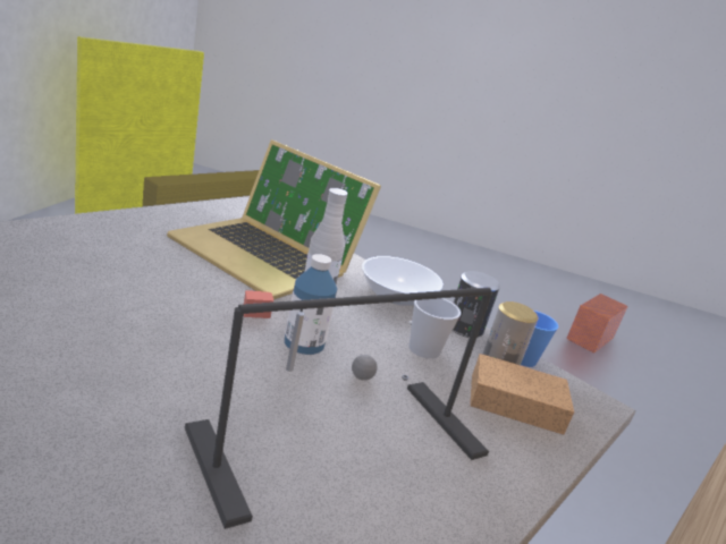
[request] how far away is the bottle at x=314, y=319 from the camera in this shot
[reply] Roughly 90.6 centimetres
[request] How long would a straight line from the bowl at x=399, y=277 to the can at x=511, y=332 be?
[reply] Roughly 35.0 centimetres
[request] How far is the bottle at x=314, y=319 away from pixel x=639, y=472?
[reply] Roughly 204.7 centimetres
